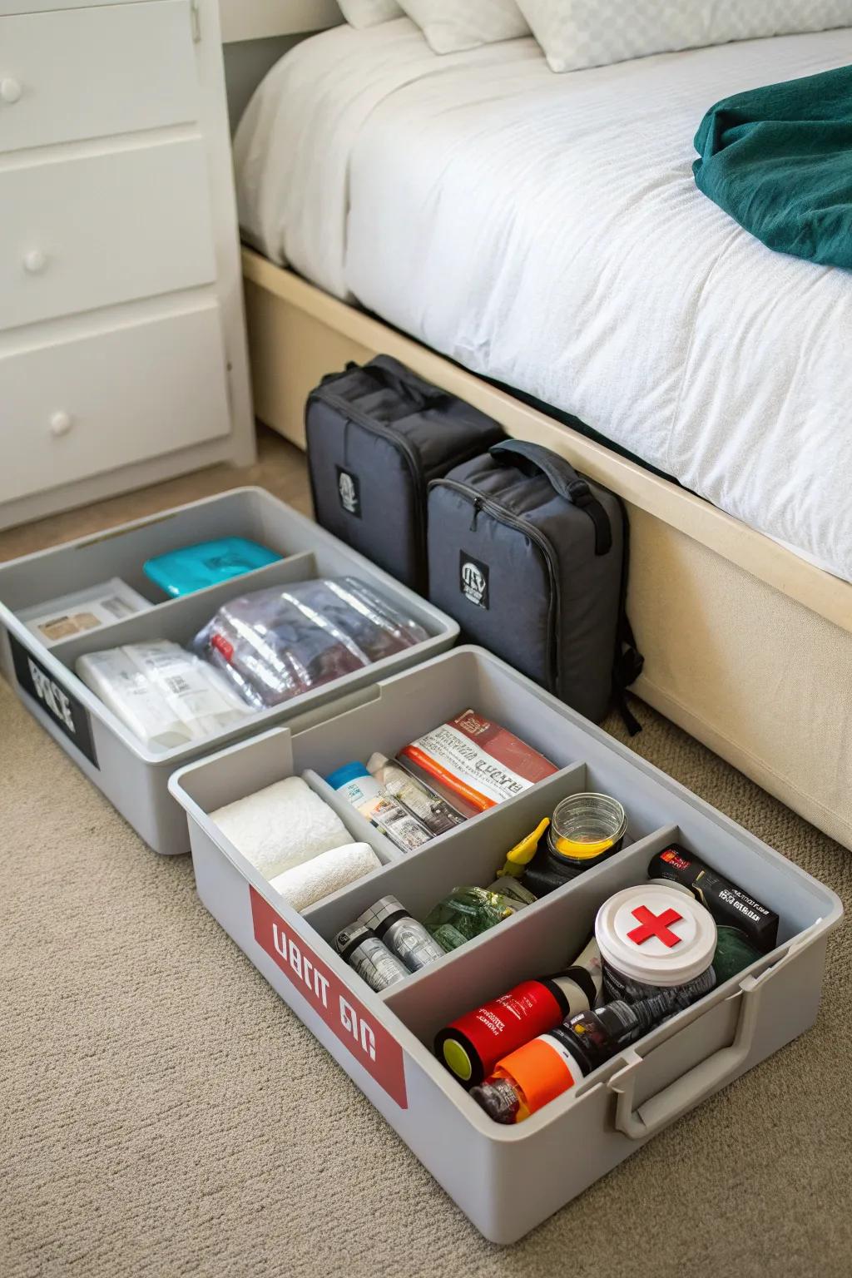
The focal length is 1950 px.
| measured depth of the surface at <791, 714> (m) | 2.0 |
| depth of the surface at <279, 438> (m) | 2.9 |
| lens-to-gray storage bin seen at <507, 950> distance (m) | 1.8 |
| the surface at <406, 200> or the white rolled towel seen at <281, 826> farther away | surface at <406, 200> |
